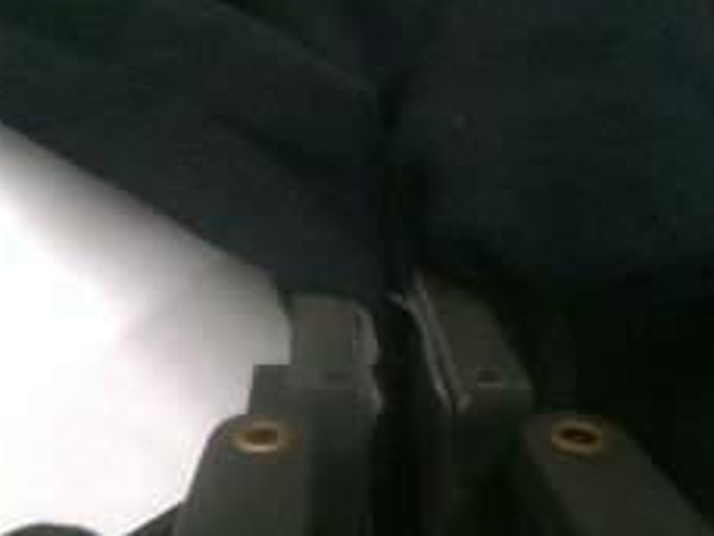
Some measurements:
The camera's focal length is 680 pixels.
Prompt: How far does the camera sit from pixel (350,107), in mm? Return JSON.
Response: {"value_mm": 132}

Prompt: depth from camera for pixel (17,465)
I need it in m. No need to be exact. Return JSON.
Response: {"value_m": 0.12}

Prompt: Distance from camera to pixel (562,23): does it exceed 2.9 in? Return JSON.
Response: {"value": true}

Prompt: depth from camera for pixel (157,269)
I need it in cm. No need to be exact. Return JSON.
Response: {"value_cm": 14}

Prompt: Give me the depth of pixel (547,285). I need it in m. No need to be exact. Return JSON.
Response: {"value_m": 0.12}

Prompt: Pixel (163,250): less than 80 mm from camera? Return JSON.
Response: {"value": false}

